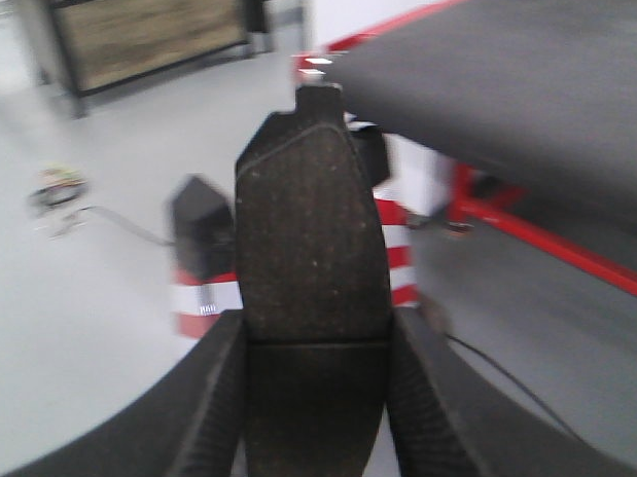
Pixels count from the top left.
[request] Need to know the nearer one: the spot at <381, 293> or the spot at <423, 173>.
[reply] The spot at <381, 293>.
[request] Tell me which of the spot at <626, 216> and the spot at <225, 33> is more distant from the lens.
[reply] The spot at <225, 33>.
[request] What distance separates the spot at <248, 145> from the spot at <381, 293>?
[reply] 1.8 inches.
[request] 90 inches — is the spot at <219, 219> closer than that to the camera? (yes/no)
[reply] Yes.
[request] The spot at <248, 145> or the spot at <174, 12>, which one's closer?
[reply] The spot at <248, 145>.
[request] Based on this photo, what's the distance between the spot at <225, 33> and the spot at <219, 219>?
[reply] 97.5 inches.
